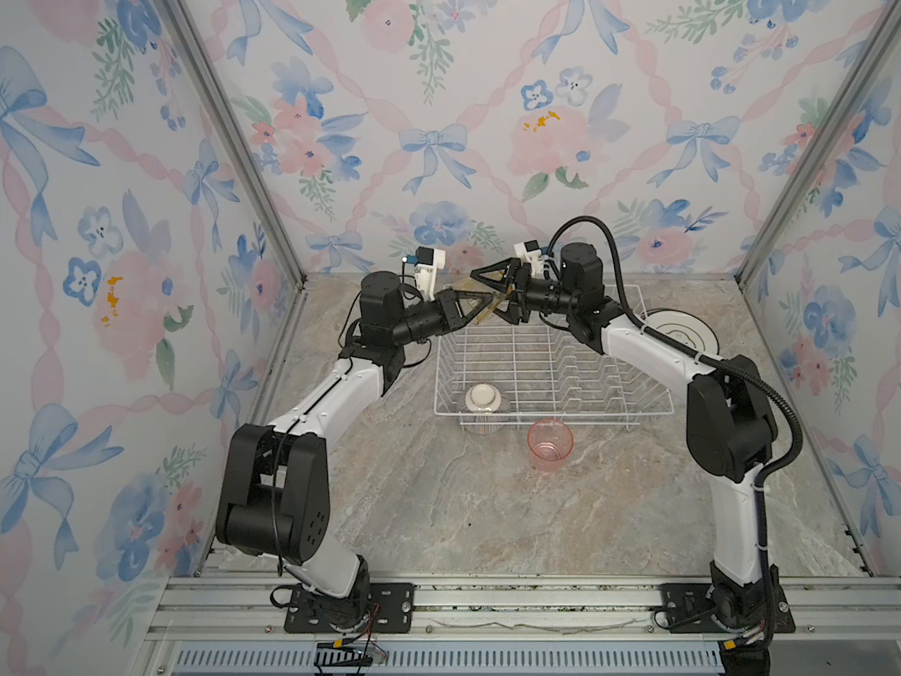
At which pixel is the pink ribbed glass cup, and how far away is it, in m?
(553, 443), 0.929 m
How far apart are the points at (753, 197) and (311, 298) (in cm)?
109.8
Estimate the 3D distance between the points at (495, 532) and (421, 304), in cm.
43.2
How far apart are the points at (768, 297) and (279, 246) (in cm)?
122.9
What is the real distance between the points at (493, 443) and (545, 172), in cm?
59.9
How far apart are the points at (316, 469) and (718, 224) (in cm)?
106.8
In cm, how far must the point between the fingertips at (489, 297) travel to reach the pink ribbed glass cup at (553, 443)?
33.1
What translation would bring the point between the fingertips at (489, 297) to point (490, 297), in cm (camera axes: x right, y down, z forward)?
0.2, 0.1, -1.1
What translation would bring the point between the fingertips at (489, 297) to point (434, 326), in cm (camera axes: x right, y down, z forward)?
-8.6, 5.0, -6.4
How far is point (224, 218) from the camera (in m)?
0.926
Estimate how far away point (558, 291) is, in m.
0.793
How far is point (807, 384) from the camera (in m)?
1.030
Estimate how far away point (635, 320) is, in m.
0.682
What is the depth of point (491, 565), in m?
0.799
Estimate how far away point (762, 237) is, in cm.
114.6
